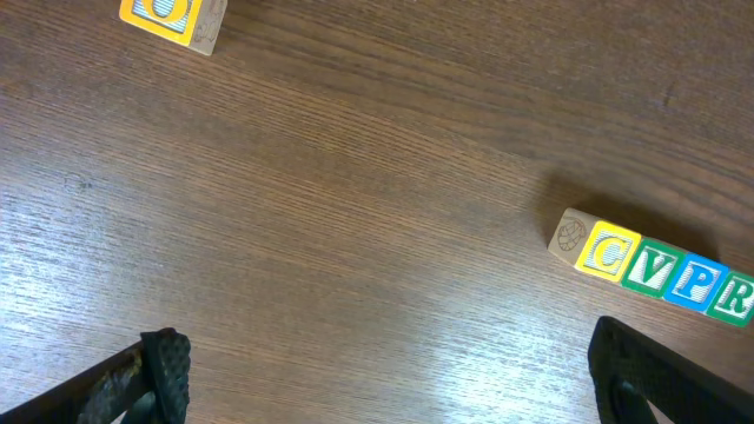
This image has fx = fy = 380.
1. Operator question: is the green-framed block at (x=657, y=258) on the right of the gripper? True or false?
True.
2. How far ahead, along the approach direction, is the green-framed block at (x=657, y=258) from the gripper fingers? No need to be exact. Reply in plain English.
The green-framed block at (x=657, y=258) is 11 cm ahead.
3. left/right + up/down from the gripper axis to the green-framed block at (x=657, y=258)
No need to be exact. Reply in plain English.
It's 16 cm right and 4 cm down.
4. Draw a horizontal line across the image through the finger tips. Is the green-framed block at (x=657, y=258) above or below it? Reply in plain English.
In the image, the green-framed block at (x=657, y=258) is above the finger tips.
